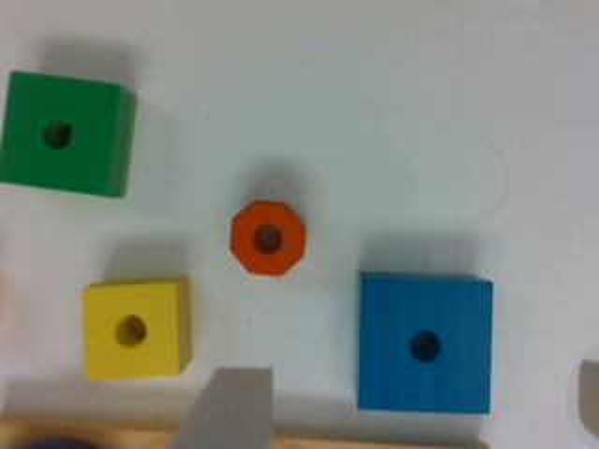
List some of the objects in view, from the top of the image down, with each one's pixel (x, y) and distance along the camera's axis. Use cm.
- green square block: [75, 135]; 30.6 cm
- orange octagonal block: [266, 238]; 32.9 cm
- yellow square block: [139, 328]; 32.6 cm
- blue square block: [425, 341]; 32.3 cm
- wooden tray: [15, 431]; 32.6 cm

